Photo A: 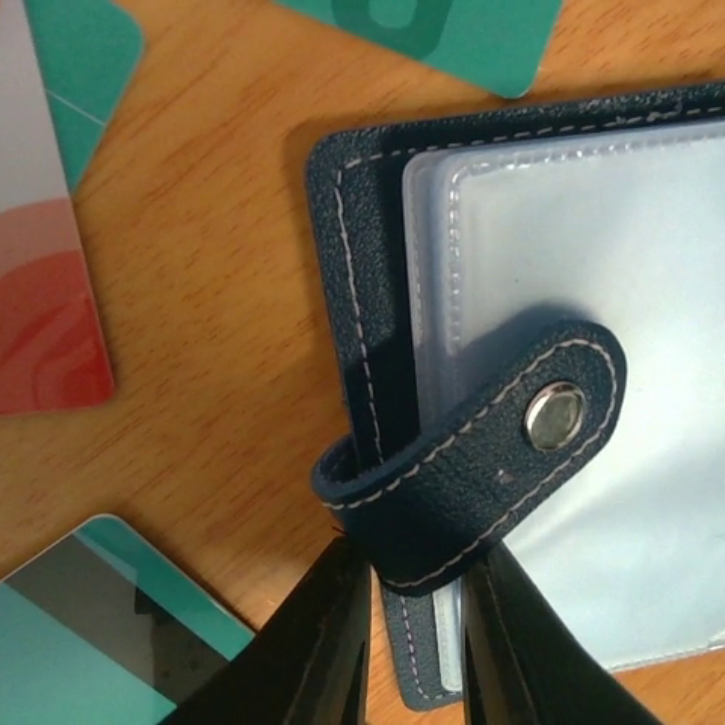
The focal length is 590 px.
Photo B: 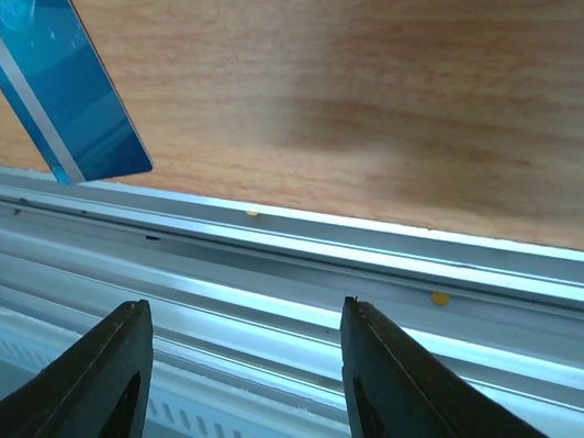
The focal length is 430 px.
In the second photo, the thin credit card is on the left.
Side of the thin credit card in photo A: right.
